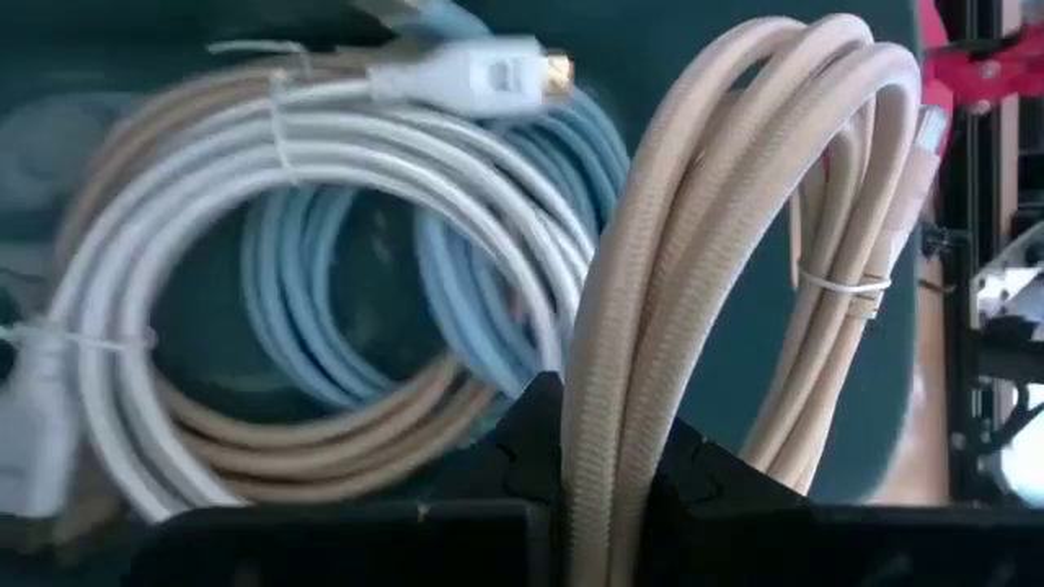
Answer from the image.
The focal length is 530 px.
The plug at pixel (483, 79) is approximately 19 millimetres in width.
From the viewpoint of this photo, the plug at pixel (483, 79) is 134 millimetres away.
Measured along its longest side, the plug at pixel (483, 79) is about 53 millimetres.
